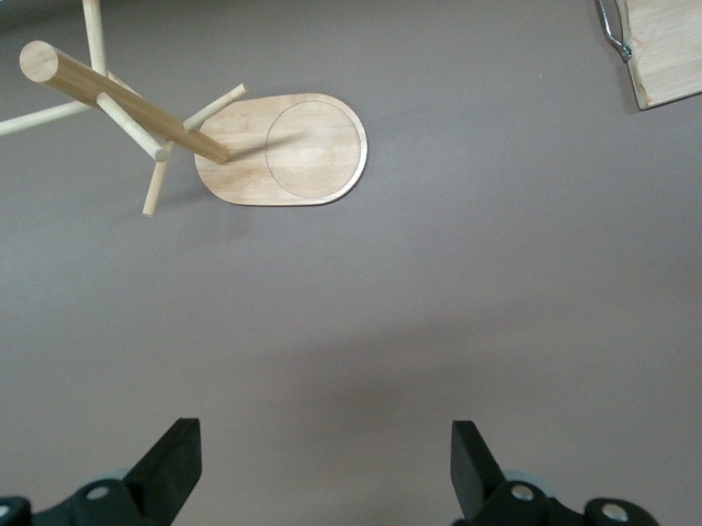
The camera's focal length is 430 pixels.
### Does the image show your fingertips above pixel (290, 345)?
no

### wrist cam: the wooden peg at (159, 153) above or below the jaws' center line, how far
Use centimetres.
up by 12.6 cm

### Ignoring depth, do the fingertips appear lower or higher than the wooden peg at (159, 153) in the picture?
lower

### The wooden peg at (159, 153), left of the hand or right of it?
left

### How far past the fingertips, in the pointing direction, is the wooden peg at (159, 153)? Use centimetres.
~11.9 cm

